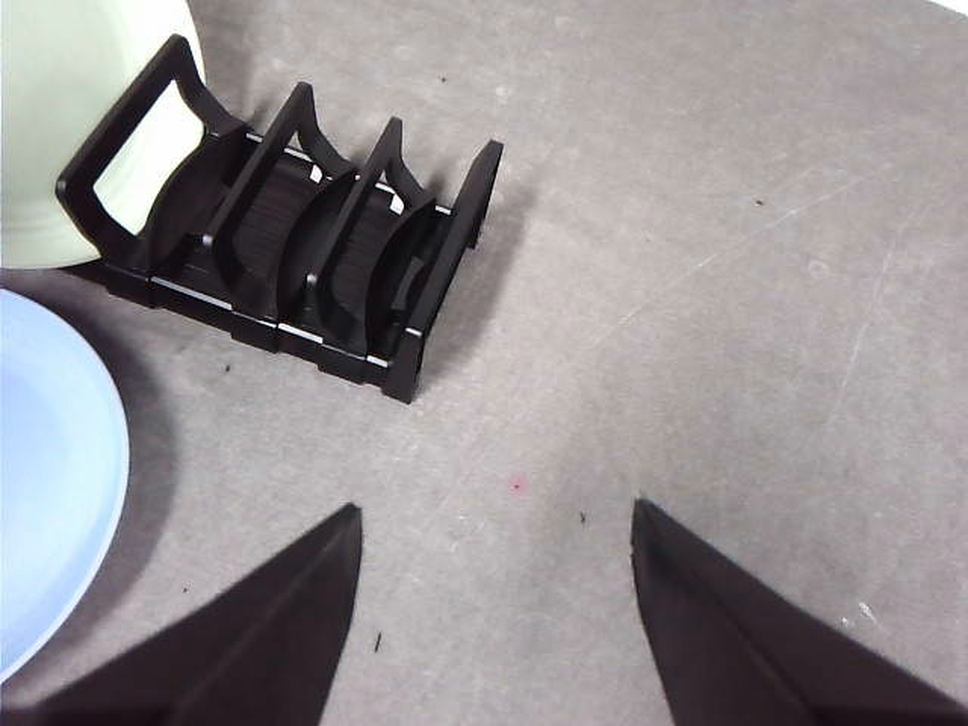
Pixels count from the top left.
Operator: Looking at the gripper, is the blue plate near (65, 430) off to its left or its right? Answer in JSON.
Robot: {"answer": "left"}
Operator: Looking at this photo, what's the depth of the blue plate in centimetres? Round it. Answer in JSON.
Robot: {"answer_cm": 31}
